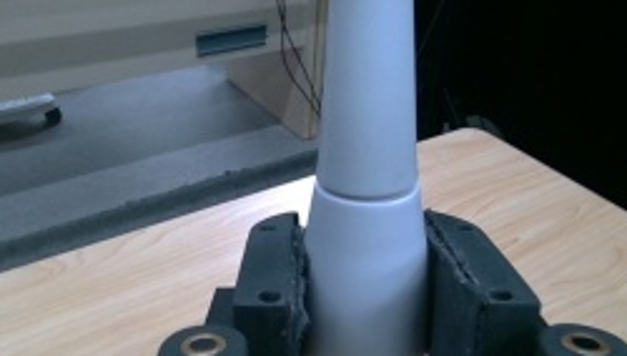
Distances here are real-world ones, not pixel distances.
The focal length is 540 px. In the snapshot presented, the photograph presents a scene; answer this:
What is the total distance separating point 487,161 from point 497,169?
0.018 meters

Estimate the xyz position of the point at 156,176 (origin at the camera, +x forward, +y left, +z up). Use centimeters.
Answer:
(157.8, 45.7, 0.2)

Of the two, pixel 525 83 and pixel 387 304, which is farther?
pixel 525 83

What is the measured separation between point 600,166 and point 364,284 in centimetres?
108.2

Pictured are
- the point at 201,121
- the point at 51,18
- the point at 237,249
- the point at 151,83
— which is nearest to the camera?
the point at 237,249

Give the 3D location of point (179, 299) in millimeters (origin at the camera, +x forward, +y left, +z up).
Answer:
(414, 104, -95)

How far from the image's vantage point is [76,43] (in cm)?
128.2

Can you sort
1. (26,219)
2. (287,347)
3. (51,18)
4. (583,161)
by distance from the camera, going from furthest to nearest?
(26,219) > (51,18) > (583,161) > (287,347)

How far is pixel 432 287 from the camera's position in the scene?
0.094m

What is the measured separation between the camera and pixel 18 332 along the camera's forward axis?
373mm

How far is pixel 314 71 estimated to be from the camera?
1.689 m

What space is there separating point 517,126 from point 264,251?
1.173 m

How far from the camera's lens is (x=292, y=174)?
1643 millimetres

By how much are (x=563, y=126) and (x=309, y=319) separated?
1.107 m

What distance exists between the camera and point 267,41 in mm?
1564

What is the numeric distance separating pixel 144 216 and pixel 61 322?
106.8cm

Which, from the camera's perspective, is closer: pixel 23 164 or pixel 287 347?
pixel 287 347

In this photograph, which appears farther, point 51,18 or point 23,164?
point 23,164

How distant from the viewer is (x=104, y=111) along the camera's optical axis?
188.6cm

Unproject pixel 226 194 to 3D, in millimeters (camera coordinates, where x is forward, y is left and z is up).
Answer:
(1535, 245, -48)

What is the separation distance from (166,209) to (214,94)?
0.725 meters

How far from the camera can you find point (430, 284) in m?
0.095

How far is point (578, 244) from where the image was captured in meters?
0.509
